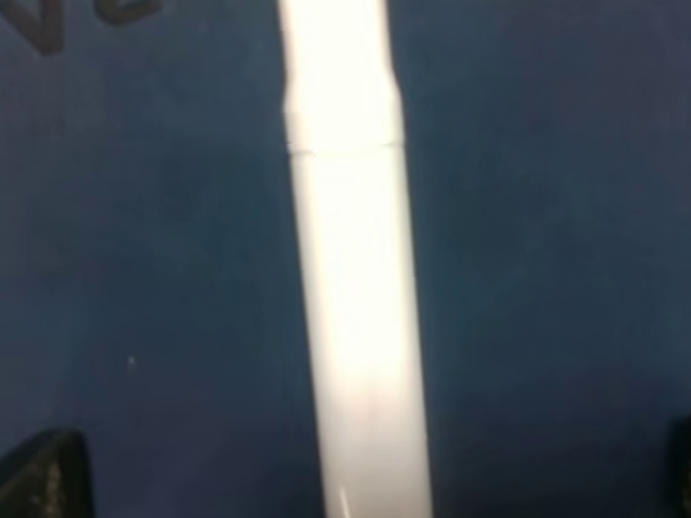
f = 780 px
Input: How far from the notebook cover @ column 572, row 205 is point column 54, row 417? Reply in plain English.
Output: The direct distance between point column 54, row 417 and the notebook cover @ column 572, row 205 works out to 0.088 metres.
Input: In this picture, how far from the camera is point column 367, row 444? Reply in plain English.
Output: In camera coordinates, point column 367, row 444 has a depth of 0.118 metres.
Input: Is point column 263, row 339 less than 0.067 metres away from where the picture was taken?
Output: no
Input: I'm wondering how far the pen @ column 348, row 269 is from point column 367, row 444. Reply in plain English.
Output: The vector from point column 367, row 444 to the pen @ column 348, row 269 has a length of 0.027 metres.
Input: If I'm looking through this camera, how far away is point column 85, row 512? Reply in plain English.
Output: The z-distance from the camera to point column 85, row 512 is 0.117 metres.
